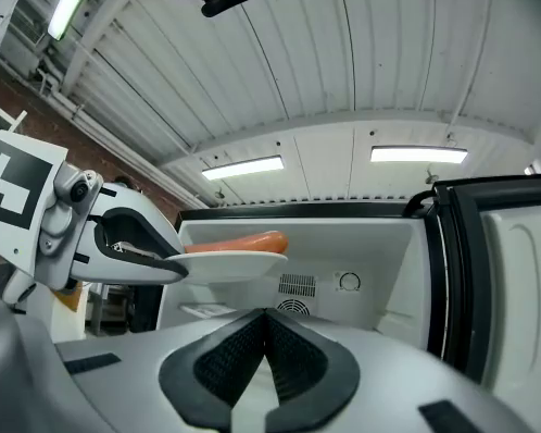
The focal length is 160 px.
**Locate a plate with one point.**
(235,268)

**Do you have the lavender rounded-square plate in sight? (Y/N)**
N.

